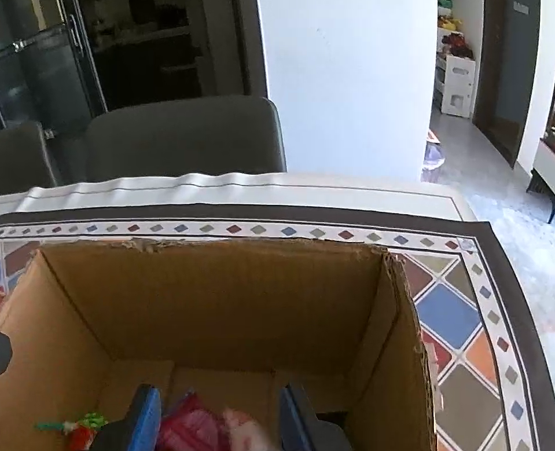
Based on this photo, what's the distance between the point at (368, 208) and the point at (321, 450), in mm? They're about 444 mm apart.
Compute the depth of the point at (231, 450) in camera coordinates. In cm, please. 22 cm from the camera.
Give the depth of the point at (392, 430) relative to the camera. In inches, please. Its depth is about 6 in.
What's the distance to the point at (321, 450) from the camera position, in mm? About 77 mm.
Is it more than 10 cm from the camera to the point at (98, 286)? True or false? True
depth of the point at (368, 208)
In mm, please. 497 mm or so.
